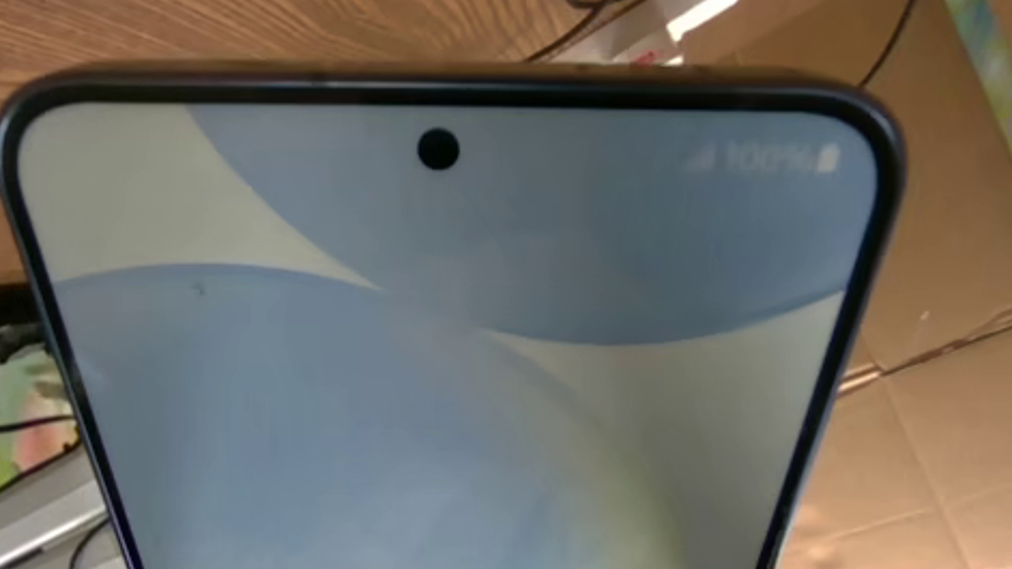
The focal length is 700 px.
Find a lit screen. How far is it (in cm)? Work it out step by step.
Location: (447, 454)
Endpoints: (78, 411), (828, 411)
Size in the image = 828 - 78 = 750 px
Actual size ≈ 7.4 cm
Depth = focal length × actual size / size in the image = 700 × 7.4 / 750 = 6.9 cm
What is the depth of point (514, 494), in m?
0.073
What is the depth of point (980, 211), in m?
0.814
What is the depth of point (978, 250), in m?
0.822
